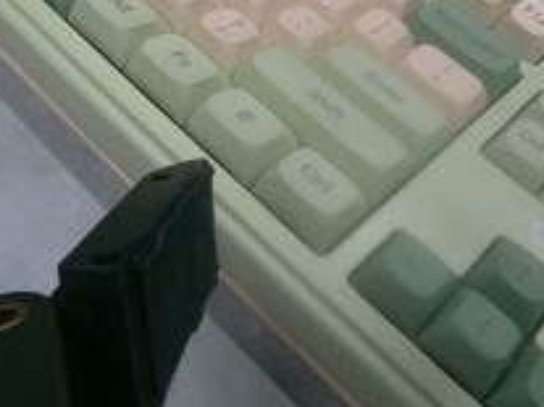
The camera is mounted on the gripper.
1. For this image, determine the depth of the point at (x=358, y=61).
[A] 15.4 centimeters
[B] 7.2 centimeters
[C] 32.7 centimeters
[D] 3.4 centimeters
A
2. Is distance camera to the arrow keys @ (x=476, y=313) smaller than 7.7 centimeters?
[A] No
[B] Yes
A
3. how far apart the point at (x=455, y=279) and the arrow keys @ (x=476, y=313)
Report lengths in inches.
0.4 inches
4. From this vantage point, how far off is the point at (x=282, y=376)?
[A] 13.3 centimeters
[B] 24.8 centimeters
A
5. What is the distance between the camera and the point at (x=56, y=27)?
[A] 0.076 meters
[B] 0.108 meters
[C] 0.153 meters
C
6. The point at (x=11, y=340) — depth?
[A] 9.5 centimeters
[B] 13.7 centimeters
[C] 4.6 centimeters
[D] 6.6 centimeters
D
